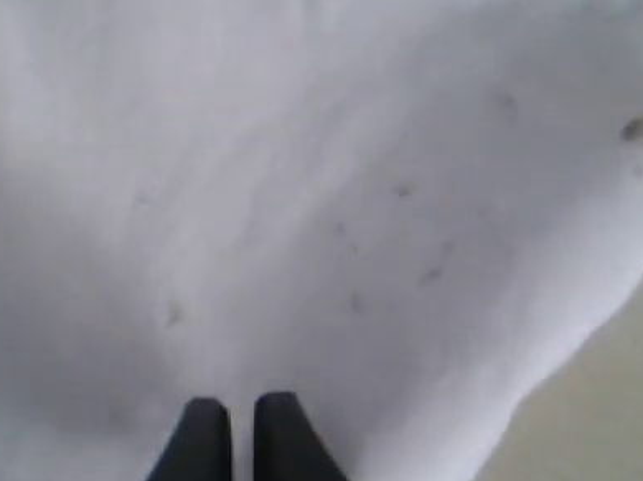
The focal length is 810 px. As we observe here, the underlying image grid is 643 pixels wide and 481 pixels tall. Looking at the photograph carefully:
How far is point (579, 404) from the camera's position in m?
0.16

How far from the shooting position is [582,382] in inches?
6.44

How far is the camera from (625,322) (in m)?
0.16

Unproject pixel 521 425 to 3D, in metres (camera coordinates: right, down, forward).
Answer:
(0.039, 0.036, 0.164)

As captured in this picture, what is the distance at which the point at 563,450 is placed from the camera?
0.16m

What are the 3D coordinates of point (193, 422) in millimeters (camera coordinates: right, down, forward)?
(-16, 23, 101)

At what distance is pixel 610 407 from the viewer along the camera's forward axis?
16.3cm

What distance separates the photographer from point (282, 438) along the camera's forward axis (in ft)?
0.32

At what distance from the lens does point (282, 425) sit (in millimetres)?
101

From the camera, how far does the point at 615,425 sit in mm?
163

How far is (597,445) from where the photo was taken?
0.536ft

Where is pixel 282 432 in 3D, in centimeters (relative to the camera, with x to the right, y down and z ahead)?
(-0.5, 2.3, 9.9)
